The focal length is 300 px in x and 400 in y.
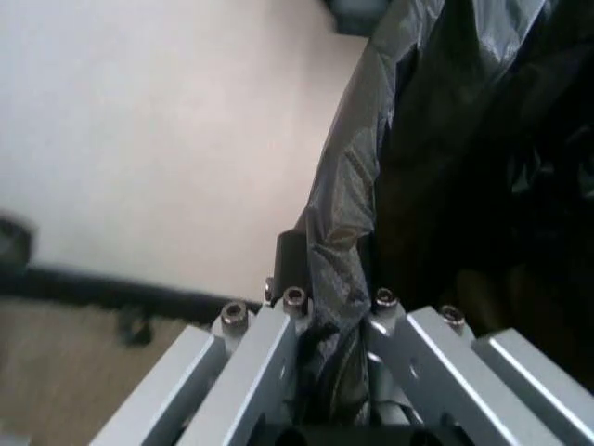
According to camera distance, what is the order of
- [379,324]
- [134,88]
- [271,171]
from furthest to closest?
[271,171] → [134,88] → [379,324]

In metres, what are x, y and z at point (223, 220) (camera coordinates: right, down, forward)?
(-0.099, -0.004, 0.417)

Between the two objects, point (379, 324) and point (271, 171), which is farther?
point (271, 171)

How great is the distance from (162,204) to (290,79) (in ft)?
0.67

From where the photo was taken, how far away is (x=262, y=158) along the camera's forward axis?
381 millimetres

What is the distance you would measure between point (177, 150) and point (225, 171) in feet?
0.20

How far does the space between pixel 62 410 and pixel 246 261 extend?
26.1cm

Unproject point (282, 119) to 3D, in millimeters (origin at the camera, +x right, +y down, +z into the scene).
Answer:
(-15, -95, 361)

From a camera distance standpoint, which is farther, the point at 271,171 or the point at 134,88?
the point at 271,171

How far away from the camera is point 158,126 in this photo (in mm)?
343

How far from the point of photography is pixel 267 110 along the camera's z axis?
35.3 centimetres

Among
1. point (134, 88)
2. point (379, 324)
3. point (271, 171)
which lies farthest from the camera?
point (271, 171)

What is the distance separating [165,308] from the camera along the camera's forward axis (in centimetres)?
47.1

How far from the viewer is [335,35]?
32.7 centimetres

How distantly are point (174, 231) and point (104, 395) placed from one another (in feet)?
0.59

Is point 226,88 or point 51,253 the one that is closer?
point 226,88

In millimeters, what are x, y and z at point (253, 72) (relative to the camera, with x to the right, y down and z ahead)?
(-45, -126, 331)

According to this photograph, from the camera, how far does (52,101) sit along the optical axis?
0.32 meters

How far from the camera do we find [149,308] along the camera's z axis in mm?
465

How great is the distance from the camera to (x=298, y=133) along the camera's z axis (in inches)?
14.66

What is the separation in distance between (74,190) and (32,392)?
0.622ft

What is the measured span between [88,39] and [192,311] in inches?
12.20

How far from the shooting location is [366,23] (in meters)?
0.28
